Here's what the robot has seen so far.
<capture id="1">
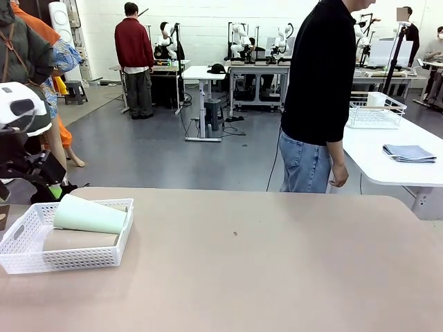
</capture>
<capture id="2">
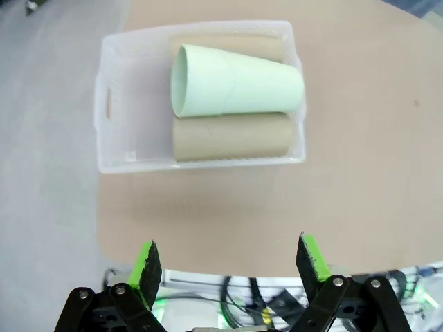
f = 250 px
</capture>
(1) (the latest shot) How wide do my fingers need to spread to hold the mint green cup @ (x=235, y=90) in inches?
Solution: About 2.9 inches.
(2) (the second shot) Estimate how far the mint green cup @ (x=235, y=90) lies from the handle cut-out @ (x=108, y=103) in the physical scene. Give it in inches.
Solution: About 9.9 inches.
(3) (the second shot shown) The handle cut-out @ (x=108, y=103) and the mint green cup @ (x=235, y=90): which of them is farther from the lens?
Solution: The handle cut-out.
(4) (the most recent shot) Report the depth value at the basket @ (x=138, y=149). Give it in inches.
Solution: About 15.9 inches.
